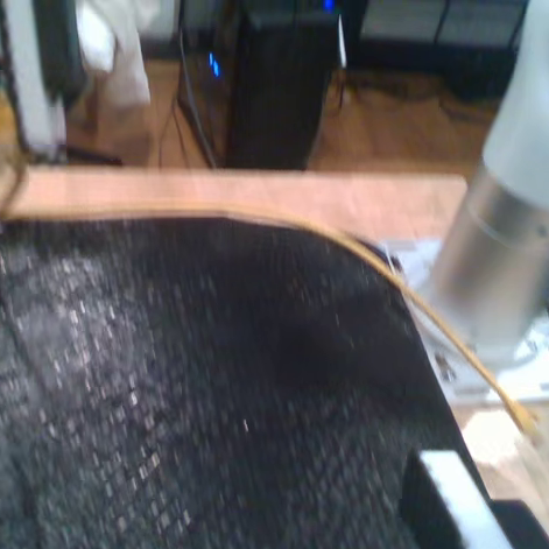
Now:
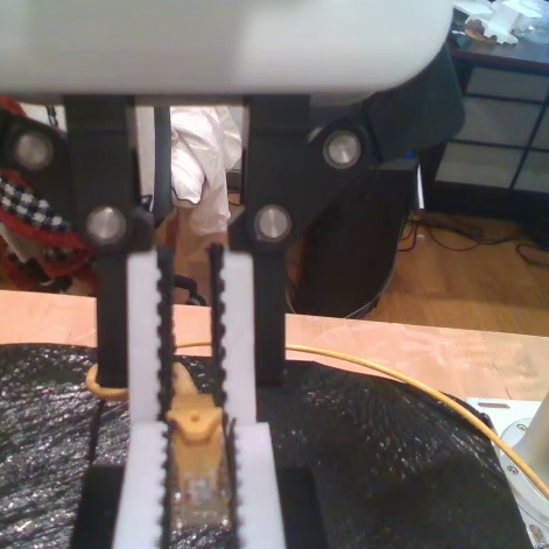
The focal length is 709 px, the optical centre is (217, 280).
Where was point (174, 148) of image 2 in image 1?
[79, 5]
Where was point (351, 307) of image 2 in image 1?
hidden
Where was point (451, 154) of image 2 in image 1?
[374, 6]
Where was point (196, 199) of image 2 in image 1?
[108, 66]
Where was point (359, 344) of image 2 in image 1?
[273, 200]
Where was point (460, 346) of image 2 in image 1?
[373, 195]
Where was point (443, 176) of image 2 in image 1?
[368, 31]
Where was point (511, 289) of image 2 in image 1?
[435, 145]
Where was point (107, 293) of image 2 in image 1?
moved
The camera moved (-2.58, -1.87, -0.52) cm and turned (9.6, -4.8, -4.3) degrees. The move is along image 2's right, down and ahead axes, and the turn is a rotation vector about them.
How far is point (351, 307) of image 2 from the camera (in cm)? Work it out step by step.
Match in image 1: hidden, so can't triangulate
Depth by eye ≈ 200.1 cm
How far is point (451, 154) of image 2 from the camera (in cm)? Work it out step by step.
Match in image 1: (374, 6)
Lens distortion: small
With the camera's turn undone = (374, 6) rotated by (-9.6, 4.8, 4.3) degrees = (444, 145)
Parallax in y = 145 - 154 = -9 px, too small to triangulate
Depth by eye ≈ 246.0 cm
